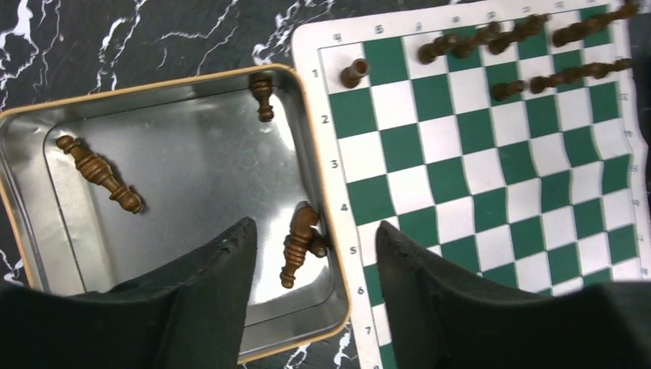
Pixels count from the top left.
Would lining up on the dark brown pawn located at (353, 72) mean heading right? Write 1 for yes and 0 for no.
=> 1
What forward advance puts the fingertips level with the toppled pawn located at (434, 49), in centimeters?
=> 17.1 centimeters in the pointing direction.
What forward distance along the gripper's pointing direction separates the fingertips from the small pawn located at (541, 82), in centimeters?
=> Something like 18.5 centimeters.
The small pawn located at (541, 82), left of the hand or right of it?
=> Right, as far as I can tell.
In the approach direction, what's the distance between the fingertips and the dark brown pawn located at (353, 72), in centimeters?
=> Around 13.9 centimeters forward.
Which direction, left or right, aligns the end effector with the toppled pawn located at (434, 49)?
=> From what I can see, right.
